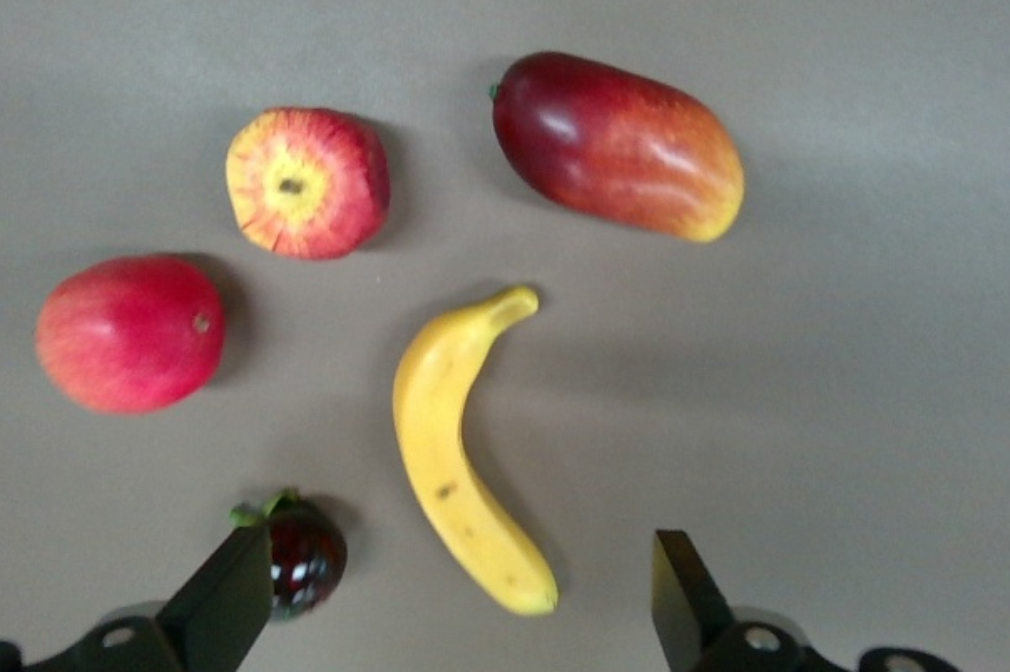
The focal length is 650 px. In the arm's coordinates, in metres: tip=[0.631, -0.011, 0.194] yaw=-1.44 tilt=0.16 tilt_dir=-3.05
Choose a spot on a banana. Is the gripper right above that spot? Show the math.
Banana: at (457, 455)
Spot straight below the gripper: (482, 362)
Gap right in the picture ~ -0.014 m
Gap up in the picture ~ -0.049 m
Picture right, in the arm's axes = (cos(yaw), sin(yaw)) = (cos(-1.44), sin(-1.44)) = (0.130, -0.991)
Picture up, in the arm's axes = (-sin(yaw), cos(yaw)) = (0.991, 0.130)
Move = gap right * picture right + gap up * picture up = -0.014 * (0.130, -0.991) + (-0.049) * (0.991, 0.130) = (-0.050, 0.008) m
Target = tip + move = (0.631, -0.011) + (-0.050, 0.008) = (0.581, -0.003) m
Distance to move = sqrt((-0.050)**2 + 0.008**2) = 0.051 m
Lined up (within 0.02 m)? 0.051 >= 0.02, so no
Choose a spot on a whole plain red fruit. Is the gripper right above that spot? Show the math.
Whole plain red fruit: at (131, 331)
Spot straight below the gripper: (482, 362)
Gap right in the picture ~ -0.151 m
Gap up in the picture ~ 0.030 m
Picture right, in the arm's axes = (cos(yaw), sin(yaw)) = (cos(-1.44), sin(-1.44)) = (0.130, -0.991)
Picture up, in the arm's axes = (-sin(yaw), cos(yaw)) = (0.991, 0.130)
Move = gap right * picture right + gap up * picture up = -0.151 * (0.130, -0.991) + 0.030 * (0.991, 0.130) = (0.010, 0.154) m
Target = tip + move = (0.631, -0.011) + (0.010, 0.154) = (0.641, 0.143) m
Distance to move = sqrt(0.010**2 + 0.154**2) = 0.154 m
Lined up (within 0.02 m)? 0.154 >= 0.02, so no
